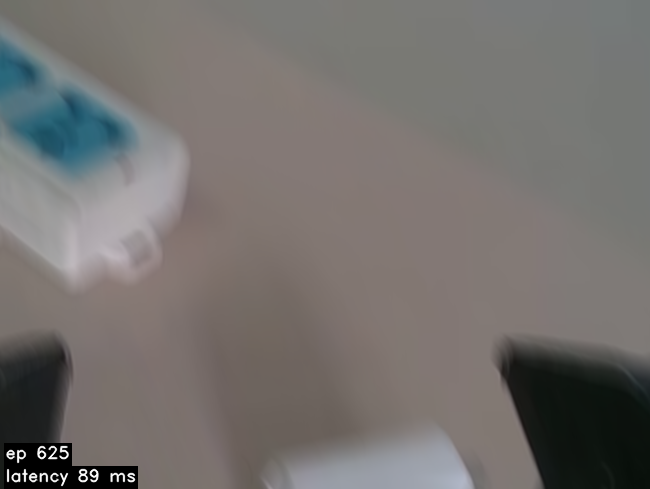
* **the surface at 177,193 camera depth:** 268 millimeters
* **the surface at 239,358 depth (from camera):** 243 millimeters
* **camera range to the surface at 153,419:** 214 millimeters
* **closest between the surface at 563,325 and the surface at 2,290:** the surface at 2,290
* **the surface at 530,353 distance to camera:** 101 millimeters
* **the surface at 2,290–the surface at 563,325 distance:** 228 millimeters
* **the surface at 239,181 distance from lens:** 313 millimeters
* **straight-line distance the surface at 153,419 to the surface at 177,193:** 92 millimeters
